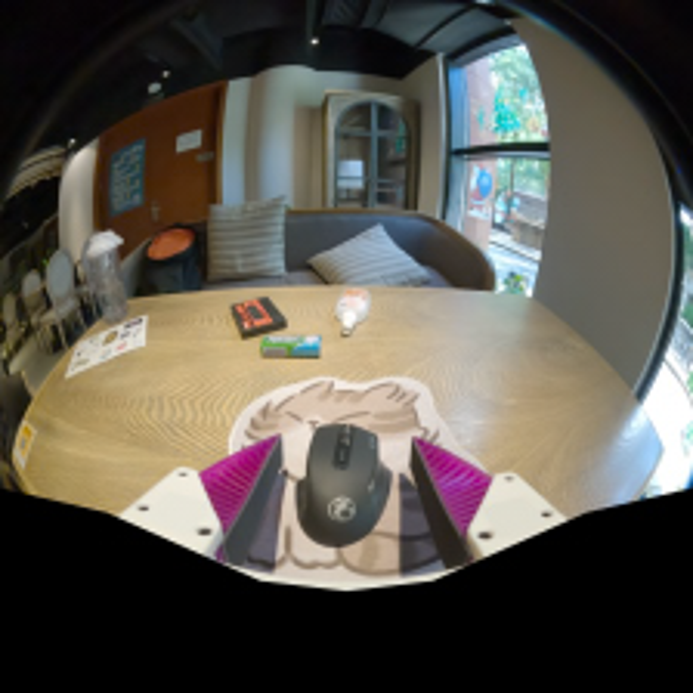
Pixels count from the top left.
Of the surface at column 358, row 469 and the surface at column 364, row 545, the surface at column 358, row 469 is higher.
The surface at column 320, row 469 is 3.6 cm above the table.
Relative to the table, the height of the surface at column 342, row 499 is 3.5 cm.
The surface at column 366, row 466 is 3.5 cm above the table.
